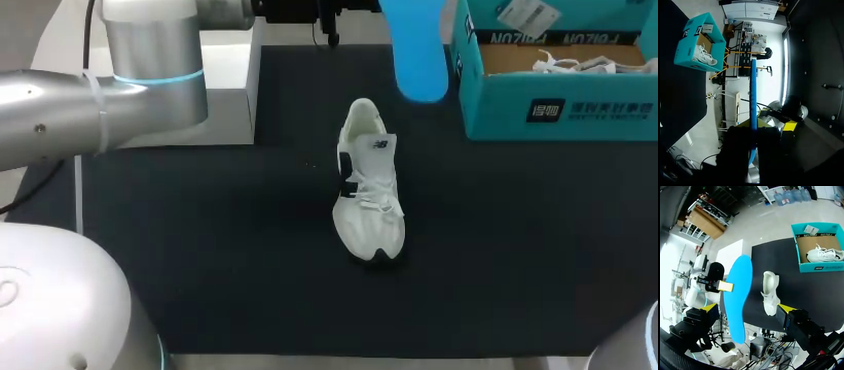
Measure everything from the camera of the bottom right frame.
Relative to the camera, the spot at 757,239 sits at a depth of 175.8 cm.
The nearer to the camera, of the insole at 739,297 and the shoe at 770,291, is the insole.
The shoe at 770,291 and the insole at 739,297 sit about 28.6 cm from each other.
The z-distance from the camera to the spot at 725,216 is 253.6 cm.
